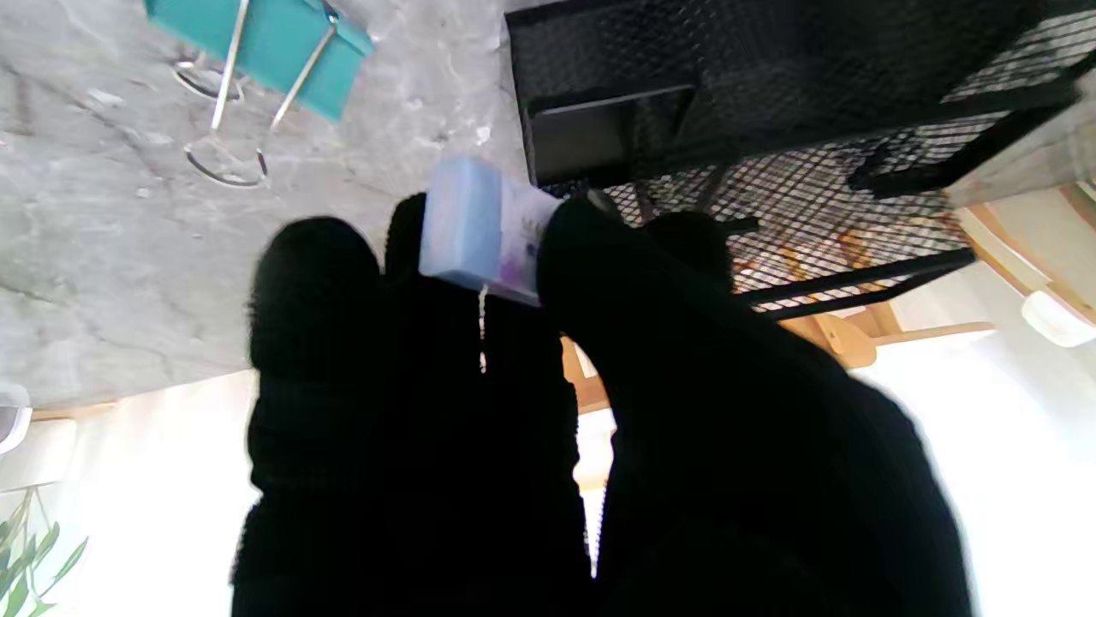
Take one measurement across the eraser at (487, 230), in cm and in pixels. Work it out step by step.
Actual size ≈ 2.2 cm
Edge pixels: (471, 290), (503, 173)
Size in pixels = √((503 - 471)² + (290 - 173)²) = 121 px
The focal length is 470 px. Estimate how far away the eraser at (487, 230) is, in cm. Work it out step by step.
Distance from the camera = focal length × actual size / size in pixels = 470 × 2.2 / 121 = 8.5 cm
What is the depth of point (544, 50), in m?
0.155
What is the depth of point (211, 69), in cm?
14.6
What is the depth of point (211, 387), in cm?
47.5
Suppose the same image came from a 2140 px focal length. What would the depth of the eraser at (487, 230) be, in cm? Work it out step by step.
Distance from the camera = focal length × actual size / size in pixels = 2140 × 2.2 / 121 = 38.9 cm
